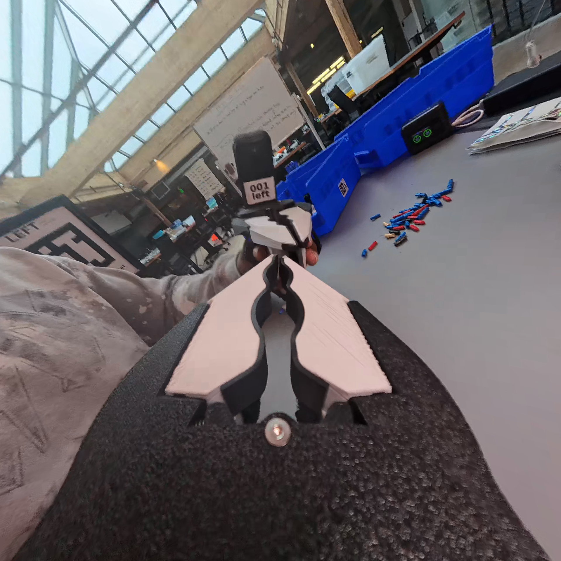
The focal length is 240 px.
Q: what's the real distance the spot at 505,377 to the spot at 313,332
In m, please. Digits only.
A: 0.14
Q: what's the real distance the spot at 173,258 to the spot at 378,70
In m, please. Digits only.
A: 4.24
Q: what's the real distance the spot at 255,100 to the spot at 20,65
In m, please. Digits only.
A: 5.06
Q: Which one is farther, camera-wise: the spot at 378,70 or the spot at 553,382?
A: spot at 378,70
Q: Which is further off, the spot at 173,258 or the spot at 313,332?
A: spot at 173,258
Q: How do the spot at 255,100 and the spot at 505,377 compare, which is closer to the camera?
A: spot at 505,377
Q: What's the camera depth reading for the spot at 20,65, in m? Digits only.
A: 4.04
